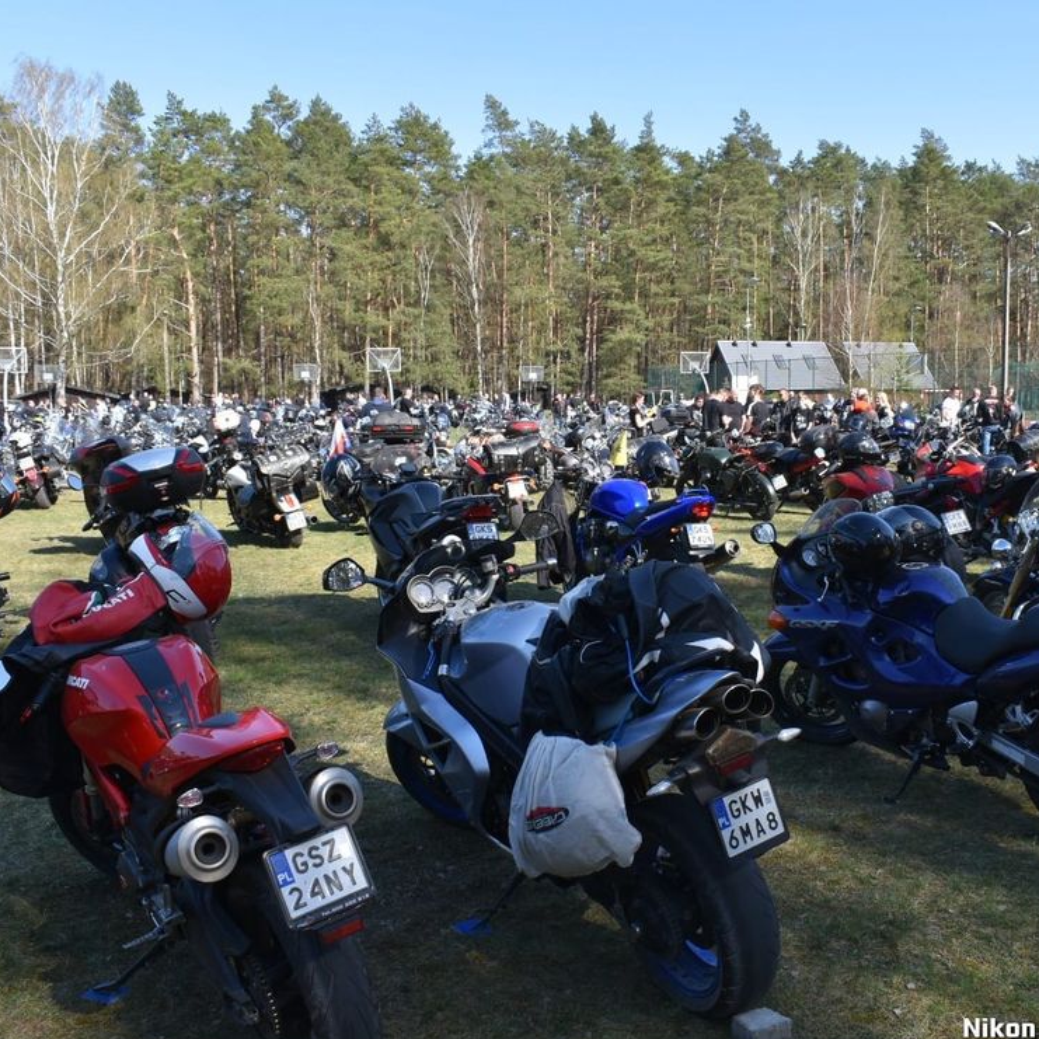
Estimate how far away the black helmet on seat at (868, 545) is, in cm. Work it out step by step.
Edges: (828, 546), (900, 546)
True size ~ 29.8 cm
Size in pixels = 900 - 828 = 72 px
Focal length ~ 1120 px
Distance from the camera = focal length * true size / size in pixels = 1120 * 29.8 / 72 = 463.6 cm
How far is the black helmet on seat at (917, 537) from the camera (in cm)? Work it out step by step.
Edges: (876, 513), (944, 561)
True size ~ 37.4 cm
Size in pixels = sqrt((944 - 876)**2 + (561 - 513)**2) = 83 px
Distance from the camera = focal length * true size / size in pixels = 1120 * 37.4 / 83 = 504.7 cm
